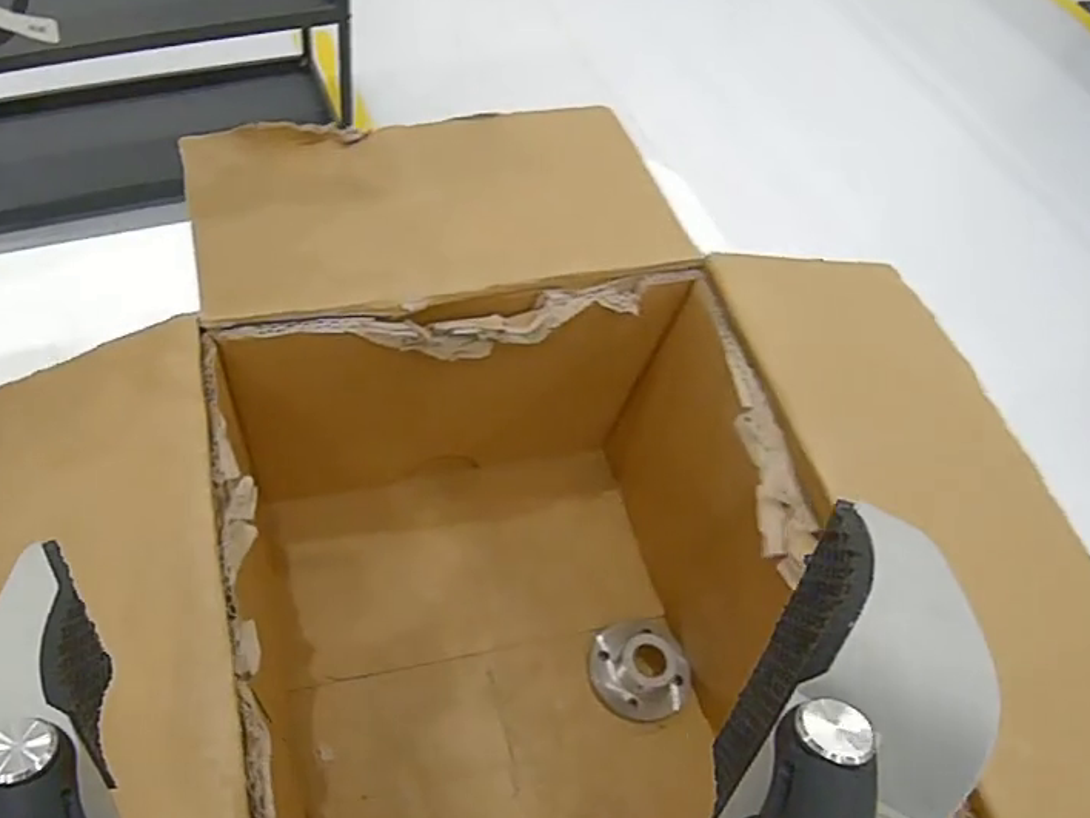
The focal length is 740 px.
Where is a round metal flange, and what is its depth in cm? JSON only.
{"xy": [638, 670], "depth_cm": 41.0}
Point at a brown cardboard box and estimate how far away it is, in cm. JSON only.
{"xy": [350, 784], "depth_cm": 38.3}
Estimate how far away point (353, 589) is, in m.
0.43
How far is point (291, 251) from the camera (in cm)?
33.3
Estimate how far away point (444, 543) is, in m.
0.44
